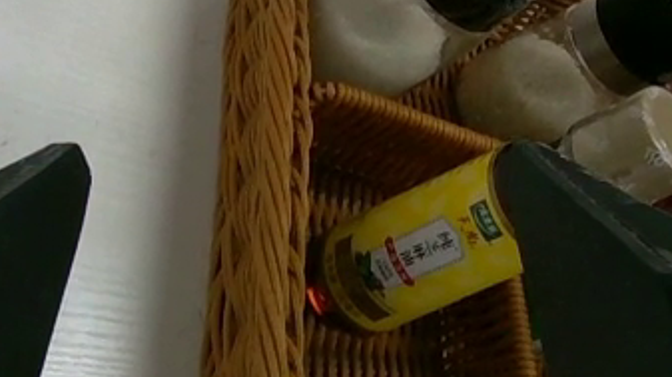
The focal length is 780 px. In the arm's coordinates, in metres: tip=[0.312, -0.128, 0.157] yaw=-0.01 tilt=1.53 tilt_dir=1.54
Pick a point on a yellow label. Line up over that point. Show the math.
Yellow label: pixel (437, 244)
Spot straight below the gripper: (55, 355)
Gap right in the image ≈ 0.090 m
Gap up in the image ≈ 0.029 m
Image right, in the arm's axes = (cos(yaw), sin(yaw)) = (cos(-0.01), sin(-0.01)) = (1.000, -0.010)
Image up, in the arm's axes = (-sin(yaw), cos(yaw)) = (0.010, 1.000)
Move = gap right · image right + gap up · image up = 0.090 · (1.000, -0.010) + 0.029 · (0.010, 1.000) = (0.090, 0.028) m
Goal = tip + move = (0.312, -0.128) + (0.090, 0.028) = (0.402, -0.100) m
Distance to move = √(0.090² + 0.028²) = 0.094 m
Lined up before the move (within 0.02 m)? 0.094 ≥ 0.02, so no
